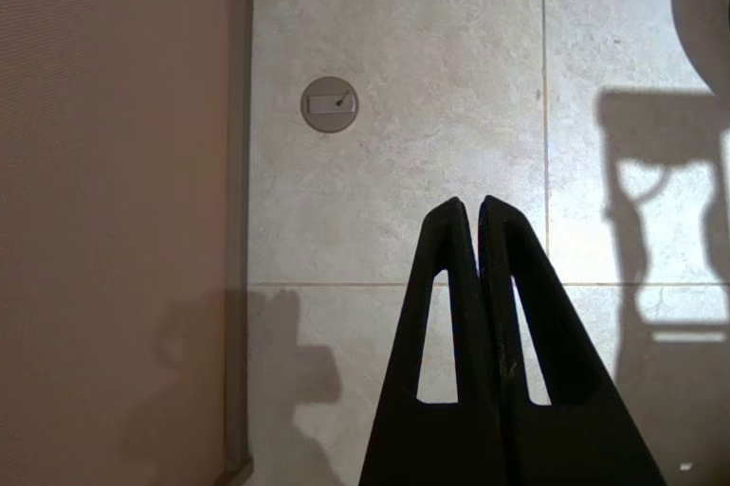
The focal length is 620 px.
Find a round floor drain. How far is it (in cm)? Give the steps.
Position in the image: (330, 99)
Opposite edges: (301, 105), (357, 105)
Size in the image = 357 − 301 = 56 px
True size ≈ 5.8 cm
Depth = focal length × true size ÷ size in the image = 620 × 5.8 ÷ 56 = 64.2 cm
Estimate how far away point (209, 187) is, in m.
0.530
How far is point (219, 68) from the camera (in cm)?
54.5
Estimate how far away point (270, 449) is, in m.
0.610
